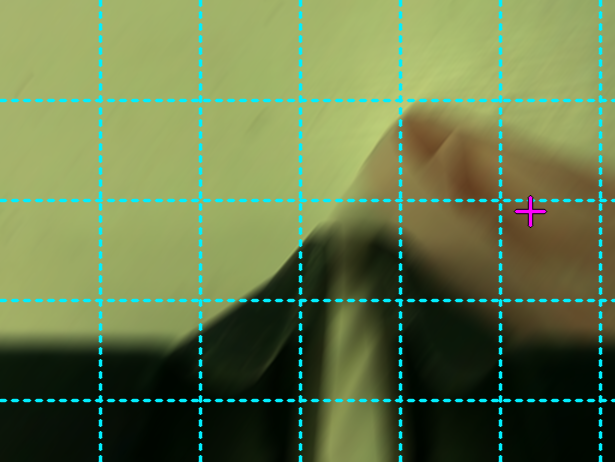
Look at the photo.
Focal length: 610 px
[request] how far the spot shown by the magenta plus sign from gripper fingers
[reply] ~4.5 cm
